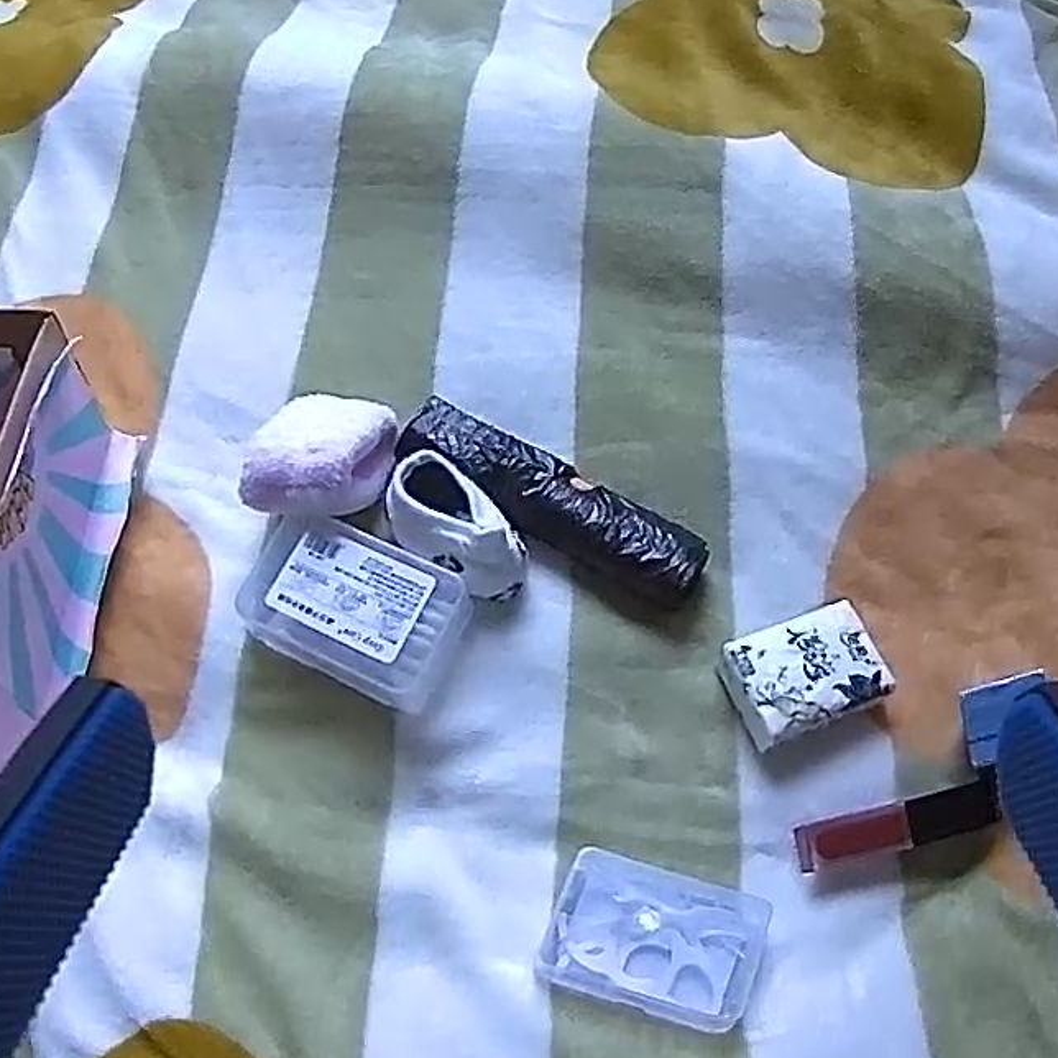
If the robot clears objects from right to left in the image, which does it pick first, the red lipstick or the black roll?
the red lipstick
To drag the black roll away from the red lipstick, should I pull it leftward in the picture?
yes
If the printed tissue pack stays put and the pink puff is nudged so they separate, which way is the pink puff nudged, right or left, as the camera sees it?
left
In top-left-origin pixel coordinates, is the y of the red lipstick minus the y of the black roll positive or negative?
positive
Which thirds line could the printed tissue pack reach without crossing the centre of the frame: left or right?
right
If the robot kept only the right half of the image, would the pink puff still be visible?
no
